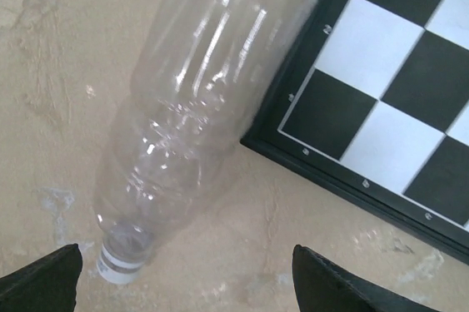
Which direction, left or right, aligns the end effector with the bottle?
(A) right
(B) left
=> B
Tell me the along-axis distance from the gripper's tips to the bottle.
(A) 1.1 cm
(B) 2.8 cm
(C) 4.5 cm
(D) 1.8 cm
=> C
